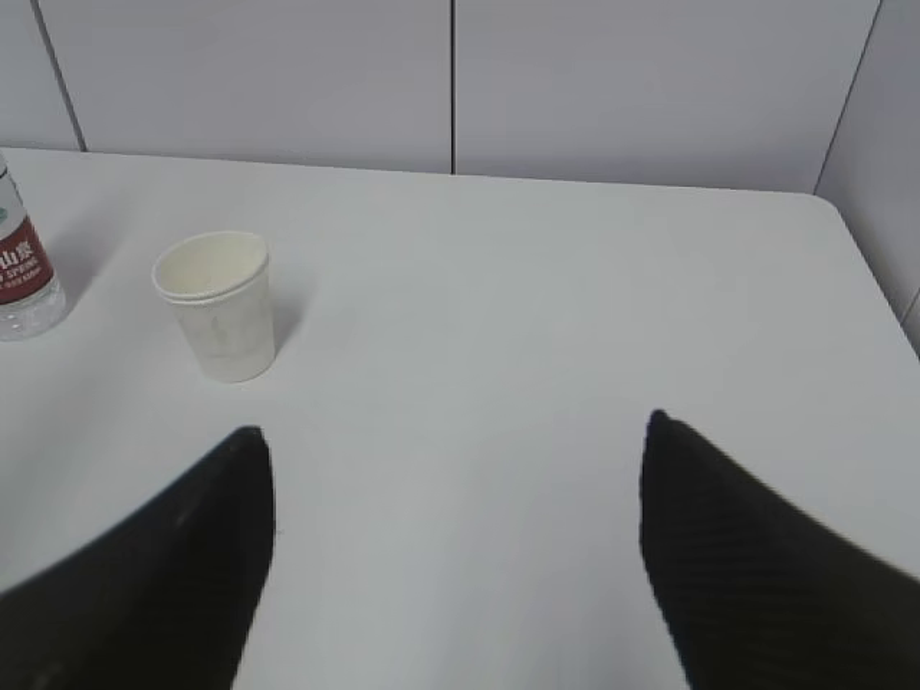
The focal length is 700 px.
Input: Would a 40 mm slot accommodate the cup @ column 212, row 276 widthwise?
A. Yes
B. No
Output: B.
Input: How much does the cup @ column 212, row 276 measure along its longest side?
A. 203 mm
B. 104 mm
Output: B.
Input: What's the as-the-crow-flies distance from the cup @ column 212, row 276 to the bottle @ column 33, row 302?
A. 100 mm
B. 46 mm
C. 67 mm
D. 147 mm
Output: D.
